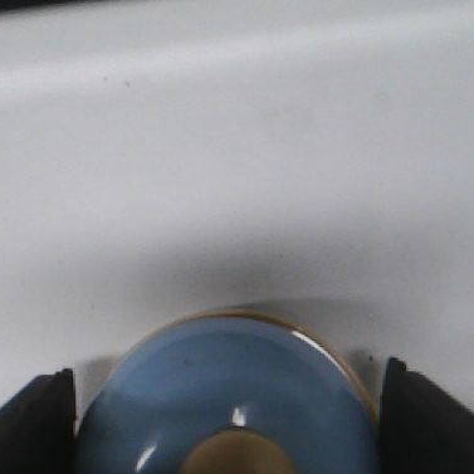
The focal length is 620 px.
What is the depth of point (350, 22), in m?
0.145
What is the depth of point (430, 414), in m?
0.095
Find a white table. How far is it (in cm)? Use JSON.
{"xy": [226, 165], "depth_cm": 13.9}
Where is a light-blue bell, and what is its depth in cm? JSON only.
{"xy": [226, 459], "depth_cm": 9.4}
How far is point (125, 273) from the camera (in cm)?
13.6
